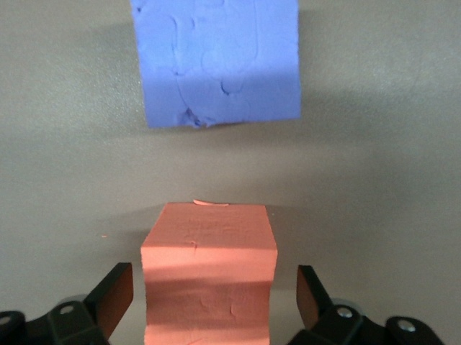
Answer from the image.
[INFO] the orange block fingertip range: 4.4 cm
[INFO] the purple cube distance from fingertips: 12.1 cm
